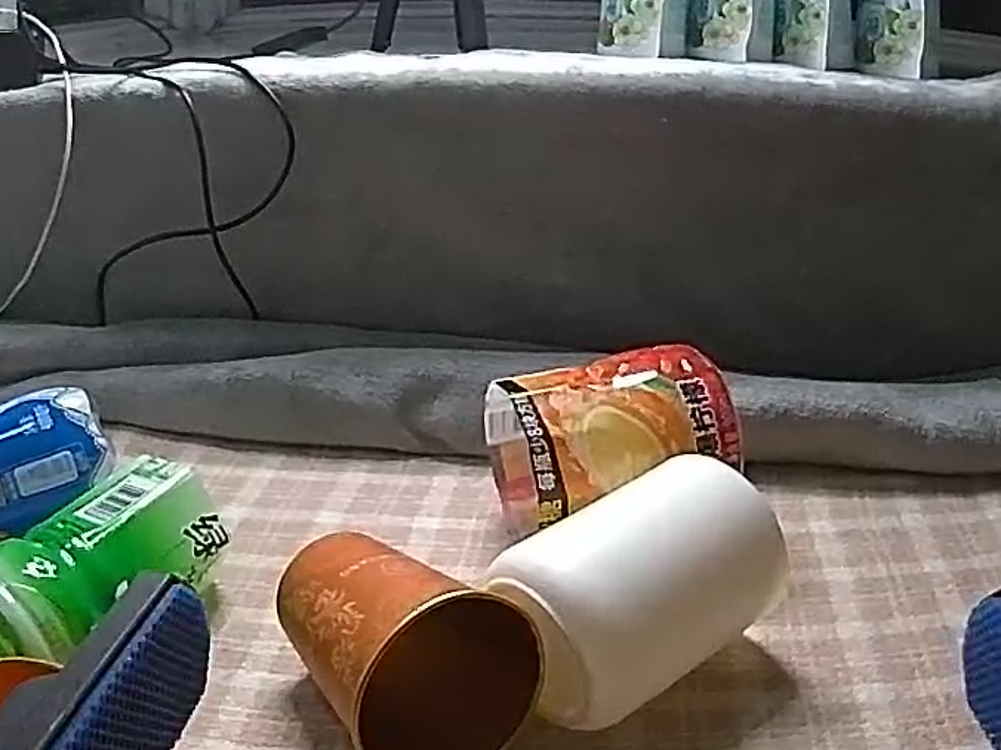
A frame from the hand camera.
In this photo, which edge of the white cylindrical cup seen at x=668, y=565 faces toward the orange paper cup seen at x=430, y=672: right or left?
Answer:
Left
After spinning the image half a turn, is the white cylindrical cup seen at x=668, y=565 on the left-hand side?
Answer:
Yes
